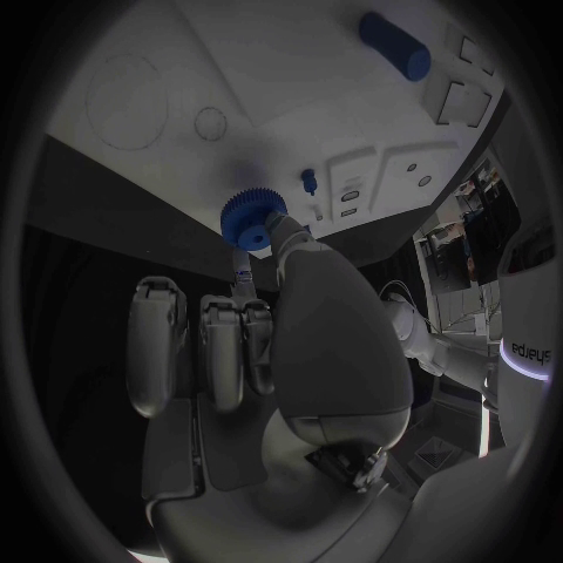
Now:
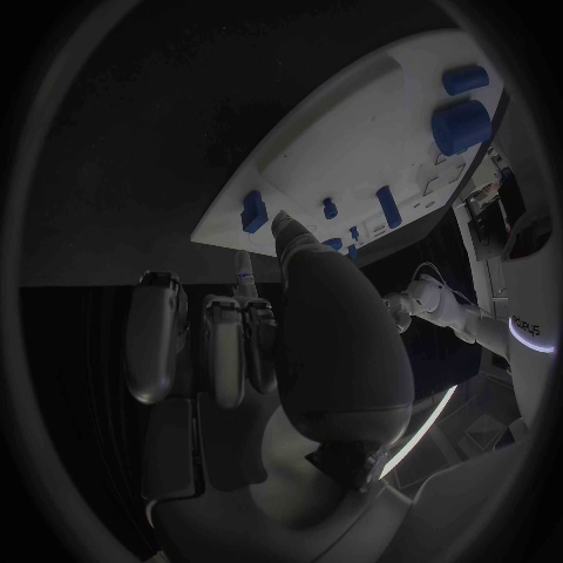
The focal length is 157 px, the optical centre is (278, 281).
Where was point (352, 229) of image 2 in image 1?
[305, 172]
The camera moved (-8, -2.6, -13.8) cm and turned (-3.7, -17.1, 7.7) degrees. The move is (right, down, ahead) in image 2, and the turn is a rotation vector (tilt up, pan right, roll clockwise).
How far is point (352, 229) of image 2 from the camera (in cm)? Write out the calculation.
Same point in image 1: (305, 172)
Lens distortion: too large to triangulate
Depth ≈ 26.3 cm
